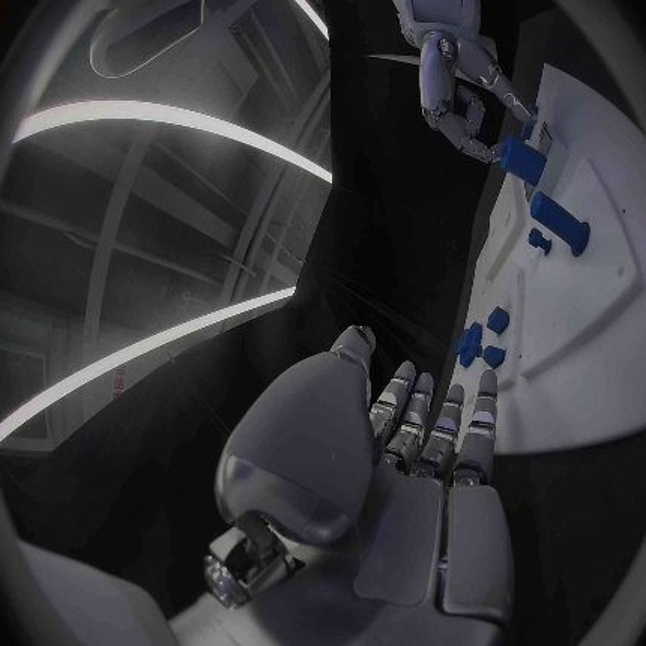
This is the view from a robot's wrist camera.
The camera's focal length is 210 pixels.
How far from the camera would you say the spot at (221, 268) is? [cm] 262
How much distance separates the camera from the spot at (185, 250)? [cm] 217
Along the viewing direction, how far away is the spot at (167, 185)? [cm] 172
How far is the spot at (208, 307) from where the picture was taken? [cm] 268
